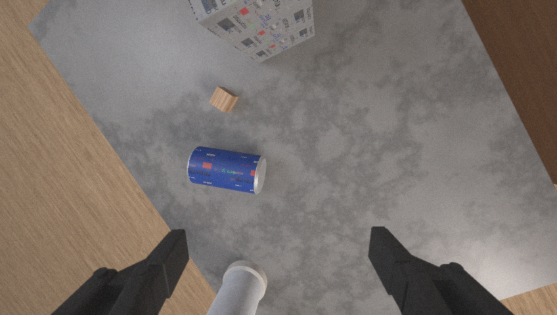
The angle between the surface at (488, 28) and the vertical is 0 degrees.
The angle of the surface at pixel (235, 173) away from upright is 79 degrees.
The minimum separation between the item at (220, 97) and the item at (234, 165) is 2.5 in.
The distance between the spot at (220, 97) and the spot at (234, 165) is 4.5 in.
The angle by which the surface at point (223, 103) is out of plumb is 89 degrees.
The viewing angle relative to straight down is 16 degrees.
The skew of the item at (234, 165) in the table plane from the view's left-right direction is 7 degrees.
